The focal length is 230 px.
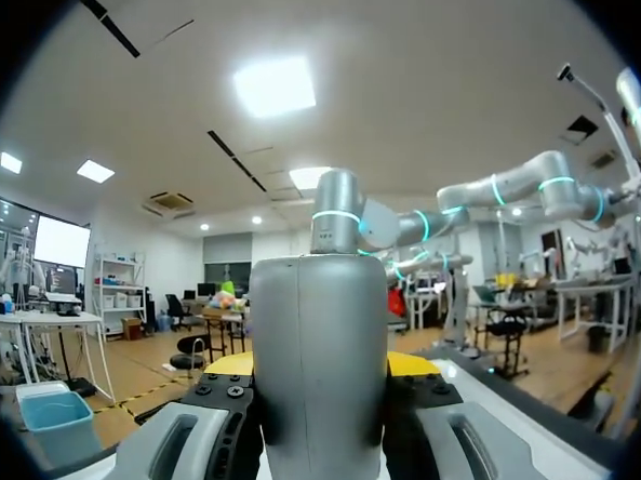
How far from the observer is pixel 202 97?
1574 mm

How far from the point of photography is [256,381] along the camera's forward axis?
0.07 meters

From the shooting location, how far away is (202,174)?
9.504 ft

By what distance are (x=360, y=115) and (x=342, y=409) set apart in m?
2.42

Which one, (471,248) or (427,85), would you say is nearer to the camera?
(427,85)

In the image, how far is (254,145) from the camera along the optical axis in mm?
2455

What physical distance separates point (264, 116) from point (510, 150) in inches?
122.83

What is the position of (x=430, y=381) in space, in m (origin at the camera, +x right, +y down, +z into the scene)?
(0.042, 0.053, 0.067)

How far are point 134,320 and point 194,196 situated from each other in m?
2.58

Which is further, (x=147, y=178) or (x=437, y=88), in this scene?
(x=147, y=178)

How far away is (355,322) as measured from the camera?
0.226ft

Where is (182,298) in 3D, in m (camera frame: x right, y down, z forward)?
(-3.595, 1.460, 5.010)

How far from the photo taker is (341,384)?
64mm

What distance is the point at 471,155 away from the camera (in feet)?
8.11

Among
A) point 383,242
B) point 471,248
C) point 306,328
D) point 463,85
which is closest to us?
point 306,328

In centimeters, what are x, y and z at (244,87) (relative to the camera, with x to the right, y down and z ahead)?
(-62.0, -126.1, 149.6)

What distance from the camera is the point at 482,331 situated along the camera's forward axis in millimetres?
1940

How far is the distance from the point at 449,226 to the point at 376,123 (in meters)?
1.90

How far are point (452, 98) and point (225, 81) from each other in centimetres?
204.5

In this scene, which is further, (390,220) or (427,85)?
(427,85)

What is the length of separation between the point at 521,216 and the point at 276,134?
5273 mm

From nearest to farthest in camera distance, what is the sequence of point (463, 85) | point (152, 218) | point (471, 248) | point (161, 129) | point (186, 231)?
point (463, 85) < point (161, 129) < point (152, 218) < point (471, 248) < point (186, 231)

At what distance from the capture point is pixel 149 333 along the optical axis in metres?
3.38
